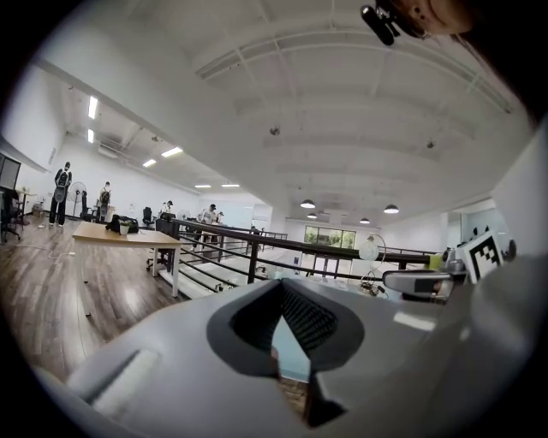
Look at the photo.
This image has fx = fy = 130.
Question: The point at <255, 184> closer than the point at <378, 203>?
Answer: yes

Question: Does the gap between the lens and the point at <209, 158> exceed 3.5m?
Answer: no

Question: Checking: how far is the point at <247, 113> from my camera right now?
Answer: 2.35m

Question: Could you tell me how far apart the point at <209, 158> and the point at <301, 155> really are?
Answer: 2.66m

